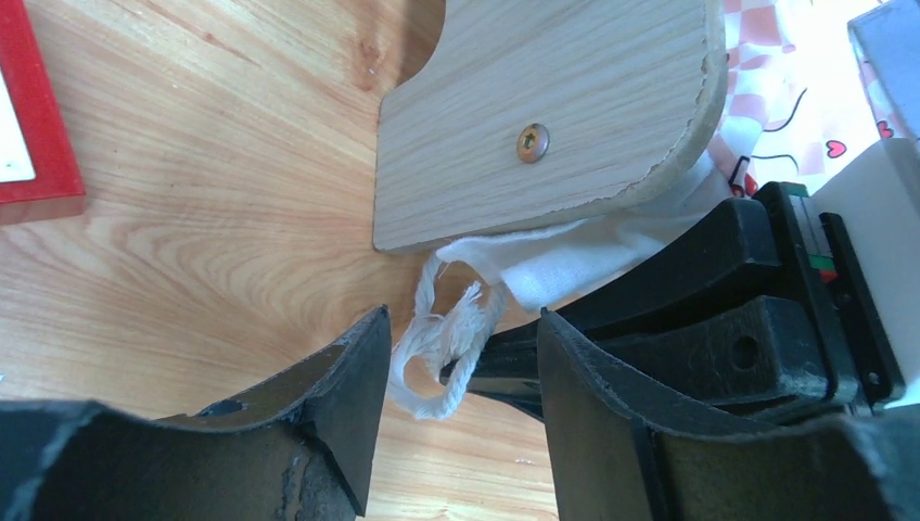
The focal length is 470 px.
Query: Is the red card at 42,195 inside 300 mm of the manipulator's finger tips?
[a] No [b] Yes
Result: b
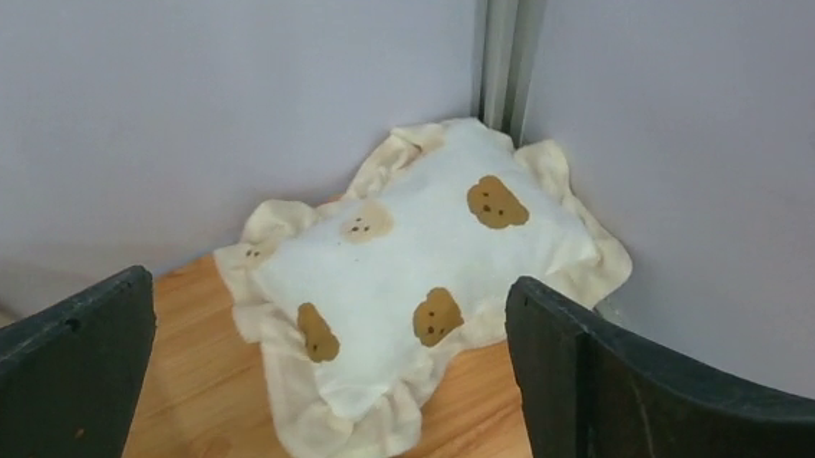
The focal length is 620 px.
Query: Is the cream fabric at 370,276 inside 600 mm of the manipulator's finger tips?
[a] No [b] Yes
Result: b
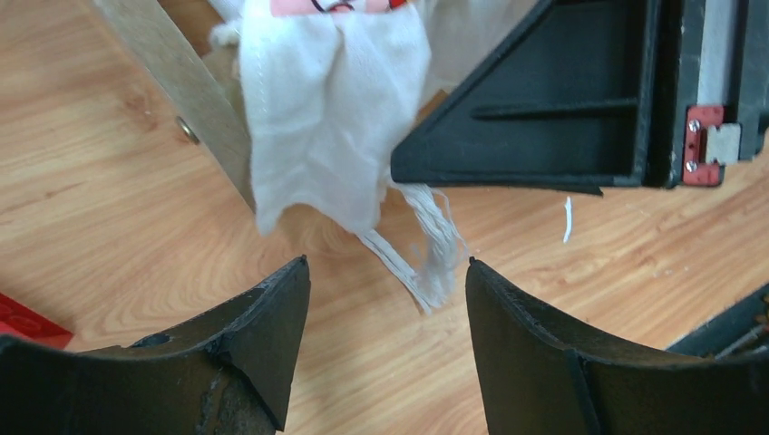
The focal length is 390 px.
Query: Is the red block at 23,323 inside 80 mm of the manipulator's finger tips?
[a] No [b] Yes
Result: a
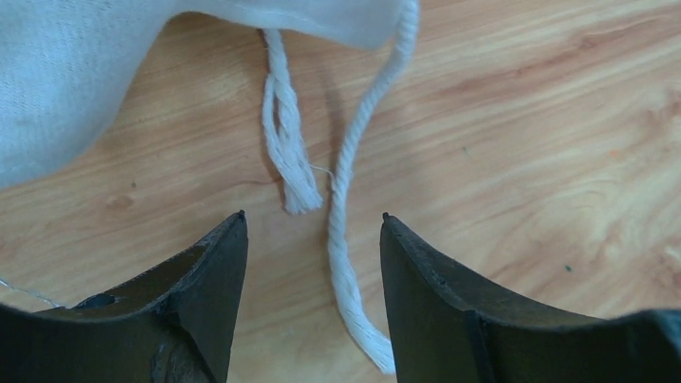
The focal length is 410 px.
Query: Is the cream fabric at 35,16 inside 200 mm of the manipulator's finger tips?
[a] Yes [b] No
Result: a
